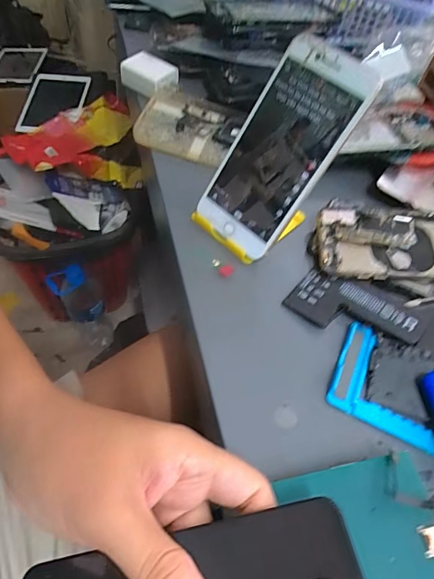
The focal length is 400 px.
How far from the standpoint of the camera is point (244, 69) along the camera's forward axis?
0.421 meters

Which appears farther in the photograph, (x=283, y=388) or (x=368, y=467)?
(x=283, y=388)

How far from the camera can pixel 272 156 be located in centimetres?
30.4

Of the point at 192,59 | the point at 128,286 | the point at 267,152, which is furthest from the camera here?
the point at 128,286

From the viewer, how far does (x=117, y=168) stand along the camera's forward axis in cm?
85.4

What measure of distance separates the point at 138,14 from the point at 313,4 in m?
0.233

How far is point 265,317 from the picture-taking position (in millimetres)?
307

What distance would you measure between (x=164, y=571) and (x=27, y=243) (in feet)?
2.290

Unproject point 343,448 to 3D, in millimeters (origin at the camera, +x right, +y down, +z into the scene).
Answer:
(83, 104, 260)

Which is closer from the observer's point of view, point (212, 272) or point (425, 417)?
point (425, 417)

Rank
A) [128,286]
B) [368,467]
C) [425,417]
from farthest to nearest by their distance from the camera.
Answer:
[128,286]
[425,417]
[368,467]

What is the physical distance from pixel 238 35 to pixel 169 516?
1.561 feet

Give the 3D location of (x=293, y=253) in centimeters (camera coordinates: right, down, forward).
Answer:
(6.6, -3.1, 34.2)

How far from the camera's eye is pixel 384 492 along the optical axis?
231mm

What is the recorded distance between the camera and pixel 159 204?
2.758ft

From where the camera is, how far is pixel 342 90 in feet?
0.901

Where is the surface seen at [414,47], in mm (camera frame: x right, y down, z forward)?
(221, -270, 443)

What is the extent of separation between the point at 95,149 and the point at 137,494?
30.90 inches

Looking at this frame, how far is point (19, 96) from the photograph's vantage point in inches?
49.56

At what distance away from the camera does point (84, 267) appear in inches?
33.48

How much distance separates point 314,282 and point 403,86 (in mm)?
269

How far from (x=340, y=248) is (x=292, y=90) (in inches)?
5.08
